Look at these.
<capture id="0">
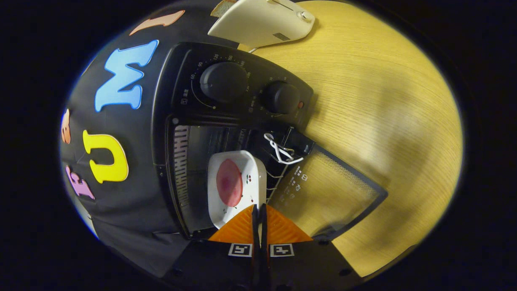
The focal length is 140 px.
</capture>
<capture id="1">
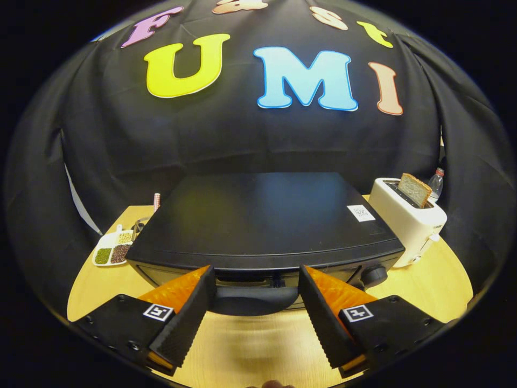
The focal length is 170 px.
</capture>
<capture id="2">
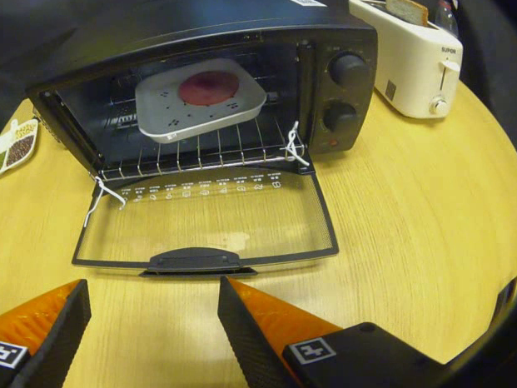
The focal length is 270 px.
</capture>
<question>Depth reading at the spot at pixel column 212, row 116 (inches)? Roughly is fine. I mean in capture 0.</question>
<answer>About 4 inches.</answer>
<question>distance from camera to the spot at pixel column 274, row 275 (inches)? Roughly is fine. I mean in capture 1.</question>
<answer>About 5 inches.</answer>
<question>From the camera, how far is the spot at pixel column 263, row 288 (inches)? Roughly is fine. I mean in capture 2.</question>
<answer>About 9 inches.</answer>
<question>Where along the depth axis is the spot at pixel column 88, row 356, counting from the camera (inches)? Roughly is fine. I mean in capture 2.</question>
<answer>About 7 inches.</answer>
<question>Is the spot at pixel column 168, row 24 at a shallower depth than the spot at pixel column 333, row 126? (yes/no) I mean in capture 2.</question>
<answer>Yes.</answer>
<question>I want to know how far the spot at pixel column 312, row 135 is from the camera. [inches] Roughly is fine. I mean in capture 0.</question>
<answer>About 8 inches.</answer>
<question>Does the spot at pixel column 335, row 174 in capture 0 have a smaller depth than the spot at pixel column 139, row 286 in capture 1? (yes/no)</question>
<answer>Yes.</answer>
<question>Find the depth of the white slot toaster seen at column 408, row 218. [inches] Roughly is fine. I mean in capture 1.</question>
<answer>About 9 inches.</answer>
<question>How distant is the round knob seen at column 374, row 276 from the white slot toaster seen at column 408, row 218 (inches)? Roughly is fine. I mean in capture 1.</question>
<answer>About 8 inches.</answer>
